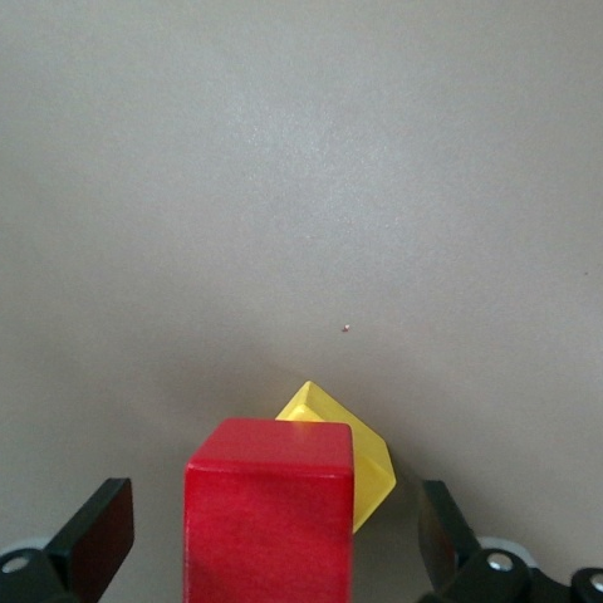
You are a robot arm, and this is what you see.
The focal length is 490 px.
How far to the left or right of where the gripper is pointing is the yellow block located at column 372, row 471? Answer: Something like 3.5 centimetres to the right.
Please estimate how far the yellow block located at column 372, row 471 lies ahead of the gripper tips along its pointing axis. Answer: Looks like 2.4 centimetres.
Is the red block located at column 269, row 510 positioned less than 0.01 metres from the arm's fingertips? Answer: No
